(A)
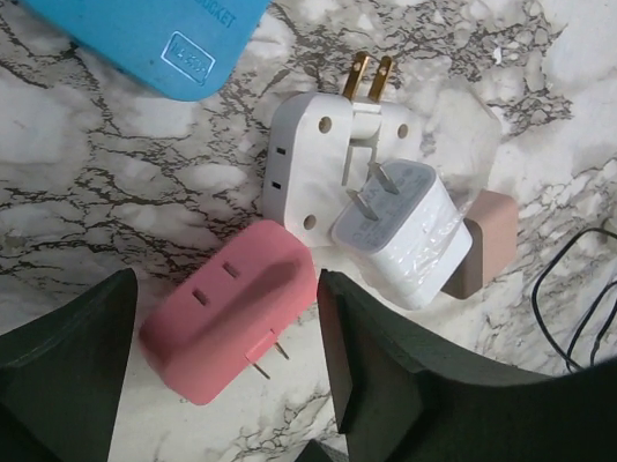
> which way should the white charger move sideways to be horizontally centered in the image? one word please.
Left
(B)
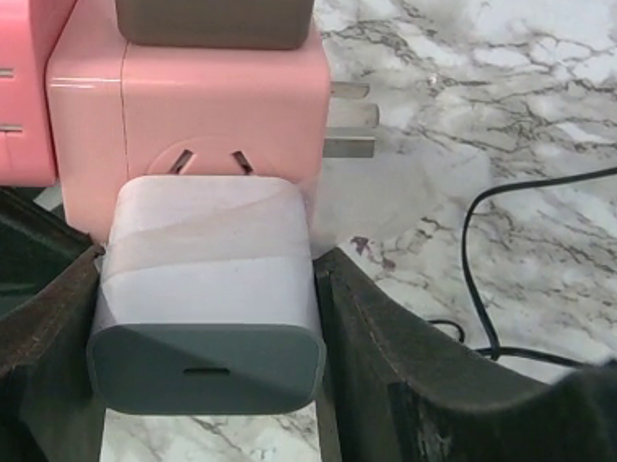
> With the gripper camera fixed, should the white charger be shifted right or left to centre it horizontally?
Right
